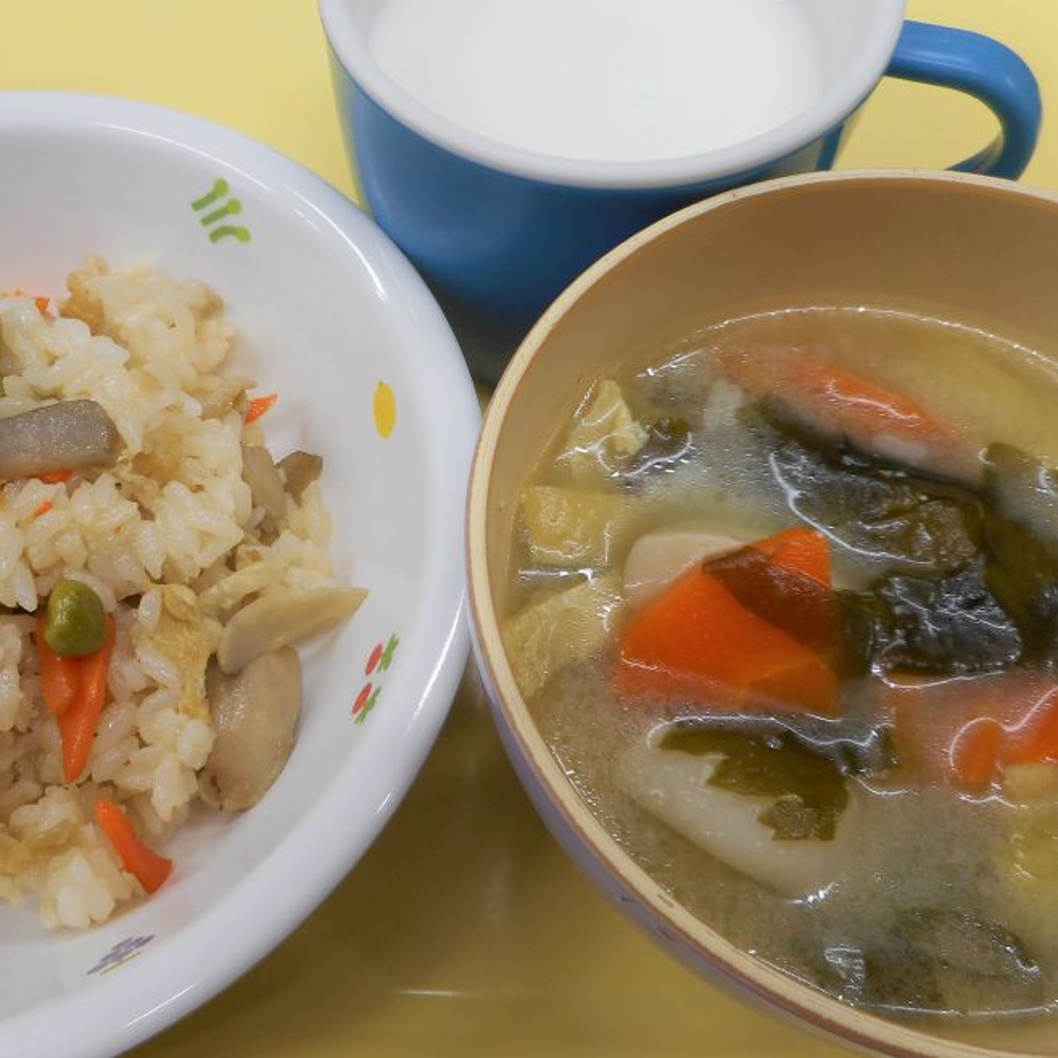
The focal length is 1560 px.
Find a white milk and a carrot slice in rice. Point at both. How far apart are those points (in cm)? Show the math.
White milk: at (601, 39), depth: about 23.9 cm
Carrot slice in rice: at (86, 706), depth: about 21.9 cm
Difference in the image plane: about 12.5 cm
Depth difference = 23.9 - 21.9 = 2.0 cm
Total distance = sqrt(difference in the image plane^2 + depth difference^2) = sqrt(12.5^2 + 2.0^2) = 12.7 cm
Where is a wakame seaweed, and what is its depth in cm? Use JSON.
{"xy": [788, 764], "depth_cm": 18.0}
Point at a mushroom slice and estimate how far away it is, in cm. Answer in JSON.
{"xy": [250, 728], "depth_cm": 21.4}
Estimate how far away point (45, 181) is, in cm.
25.3
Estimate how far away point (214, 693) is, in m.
0.22
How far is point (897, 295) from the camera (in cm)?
20.8
